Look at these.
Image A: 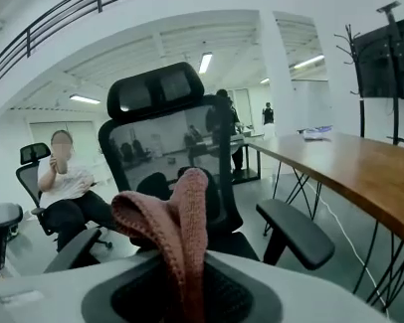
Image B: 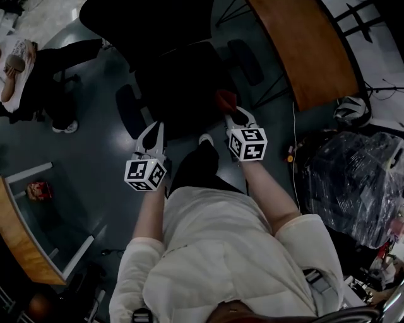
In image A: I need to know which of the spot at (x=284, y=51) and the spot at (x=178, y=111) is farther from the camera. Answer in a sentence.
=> The spot at (x=284, y=51) is the more distant one.
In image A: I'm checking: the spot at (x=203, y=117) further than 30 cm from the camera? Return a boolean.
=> True
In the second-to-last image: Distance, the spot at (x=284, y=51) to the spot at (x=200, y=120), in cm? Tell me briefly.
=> approx 205.1 cm
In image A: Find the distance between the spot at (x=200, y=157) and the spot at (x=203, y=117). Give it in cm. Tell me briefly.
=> Estimated: 14.6 cm.
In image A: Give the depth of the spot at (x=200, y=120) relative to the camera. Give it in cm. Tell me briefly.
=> Estimated at 54.6 cm.
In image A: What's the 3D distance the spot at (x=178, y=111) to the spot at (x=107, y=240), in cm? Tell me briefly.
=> Around 154.0 cm.
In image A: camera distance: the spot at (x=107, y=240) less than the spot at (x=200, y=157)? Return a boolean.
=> False
